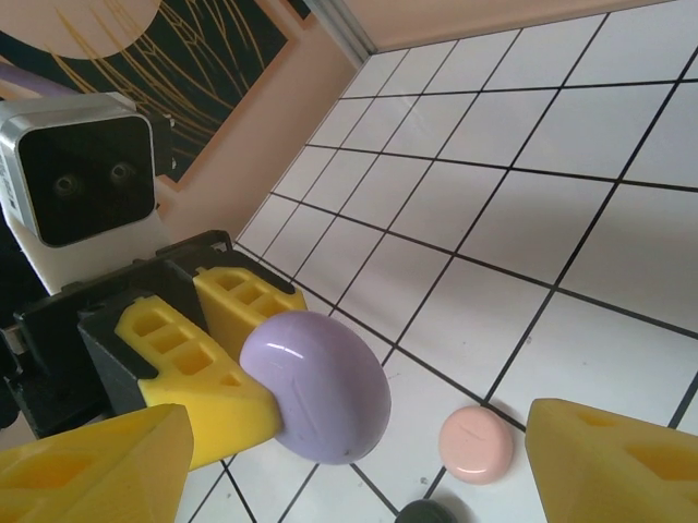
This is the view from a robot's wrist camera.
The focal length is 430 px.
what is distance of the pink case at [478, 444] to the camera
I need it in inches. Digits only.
10.9
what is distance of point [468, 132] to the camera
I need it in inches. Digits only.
18.7
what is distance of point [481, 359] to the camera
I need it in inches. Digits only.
12.9
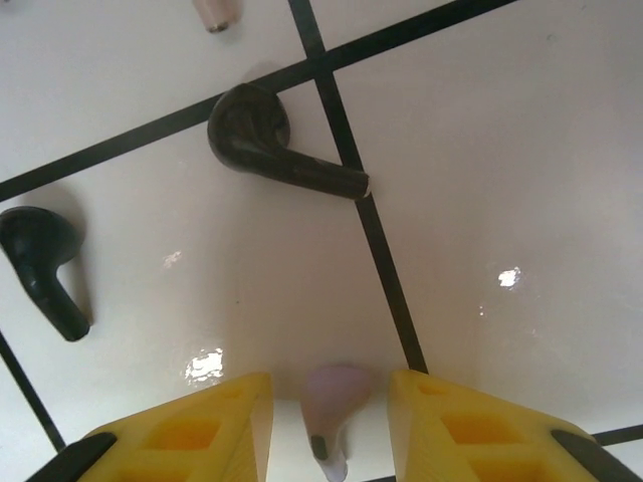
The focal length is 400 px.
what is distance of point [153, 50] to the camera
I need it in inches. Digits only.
3.1
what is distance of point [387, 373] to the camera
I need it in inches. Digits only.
3.7
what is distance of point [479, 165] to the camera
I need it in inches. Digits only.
3.1
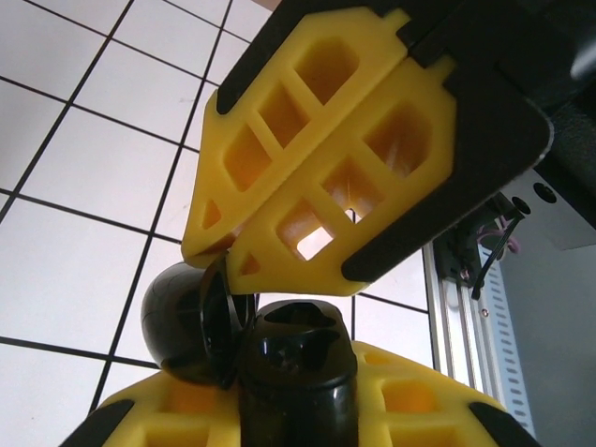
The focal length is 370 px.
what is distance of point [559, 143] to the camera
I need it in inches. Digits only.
3.1
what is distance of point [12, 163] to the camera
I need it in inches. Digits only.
11.0
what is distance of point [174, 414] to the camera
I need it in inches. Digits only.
2.3
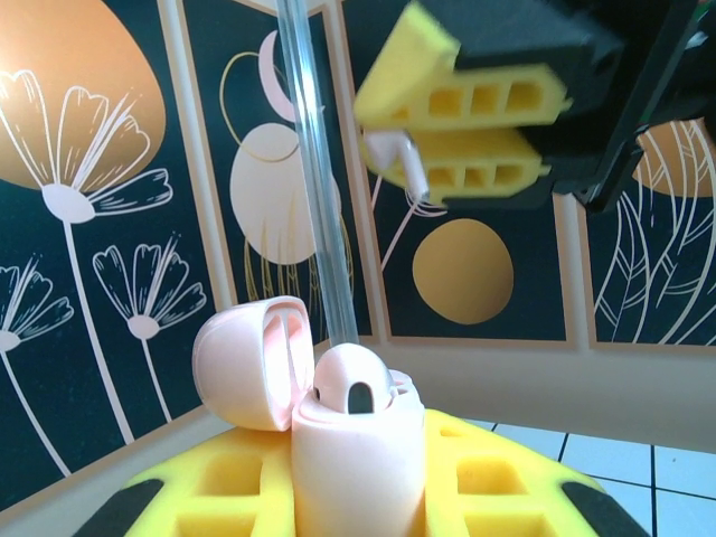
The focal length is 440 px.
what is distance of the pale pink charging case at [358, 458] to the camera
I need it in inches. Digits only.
2.8
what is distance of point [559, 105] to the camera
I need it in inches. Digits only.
5.2
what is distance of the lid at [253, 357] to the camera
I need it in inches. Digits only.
3.3
